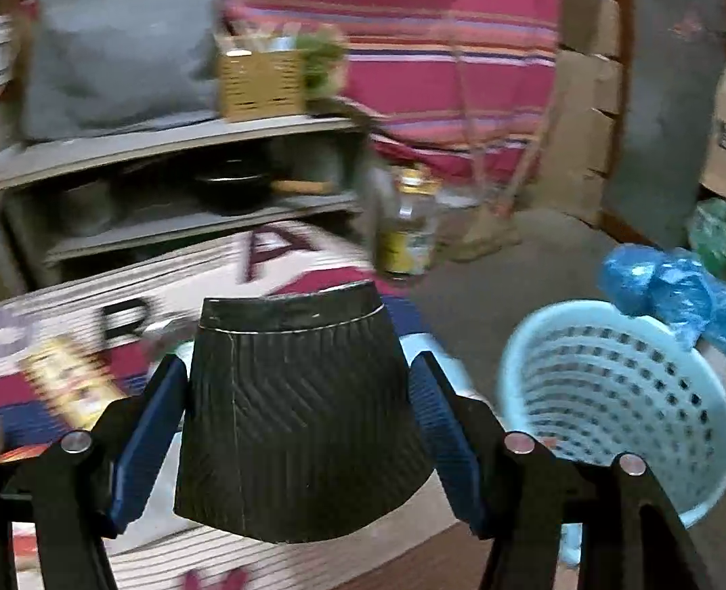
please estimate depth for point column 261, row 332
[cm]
10.6

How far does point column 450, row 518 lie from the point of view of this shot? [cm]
22.7

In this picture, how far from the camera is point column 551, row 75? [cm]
135.7

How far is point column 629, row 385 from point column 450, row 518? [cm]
30.0

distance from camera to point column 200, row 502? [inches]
3.9

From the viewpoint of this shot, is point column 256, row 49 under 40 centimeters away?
nope

